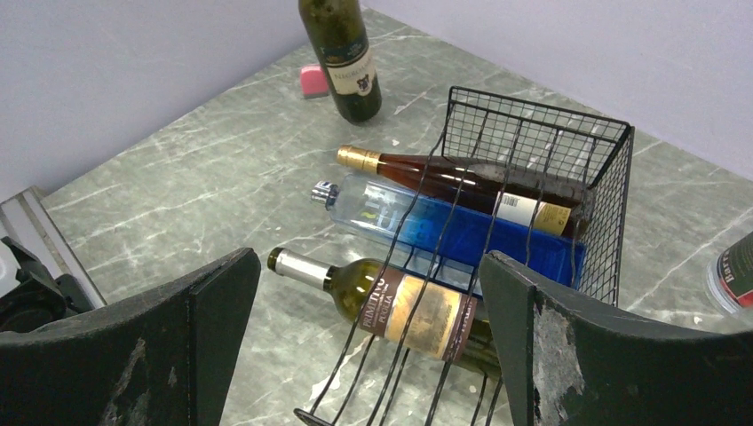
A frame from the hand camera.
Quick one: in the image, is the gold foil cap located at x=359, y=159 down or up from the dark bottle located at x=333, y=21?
down
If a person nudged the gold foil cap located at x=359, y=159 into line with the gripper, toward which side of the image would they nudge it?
right
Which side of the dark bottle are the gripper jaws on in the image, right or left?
right
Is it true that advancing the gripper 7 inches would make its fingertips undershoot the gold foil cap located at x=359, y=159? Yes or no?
yes
